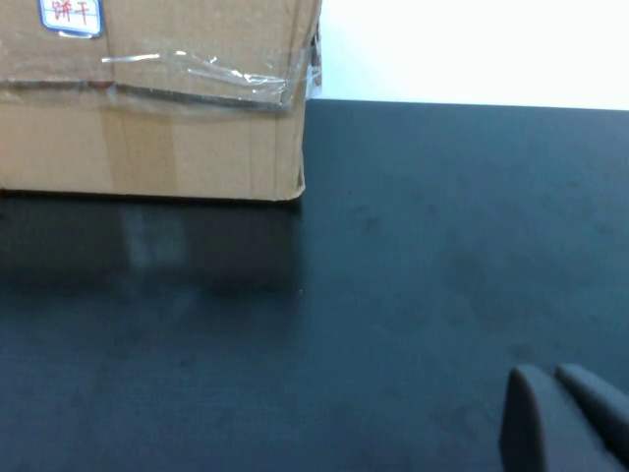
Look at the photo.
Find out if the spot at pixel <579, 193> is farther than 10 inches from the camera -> yes
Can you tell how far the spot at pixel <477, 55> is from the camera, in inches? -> 24.2 inches
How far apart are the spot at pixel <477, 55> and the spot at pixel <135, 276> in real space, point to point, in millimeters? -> 424 millimeters
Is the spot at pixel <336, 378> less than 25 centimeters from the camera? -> no
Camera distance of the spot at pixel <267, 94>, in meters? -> 0.403 meters
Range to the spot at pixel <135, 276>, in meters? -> 0.384 meters
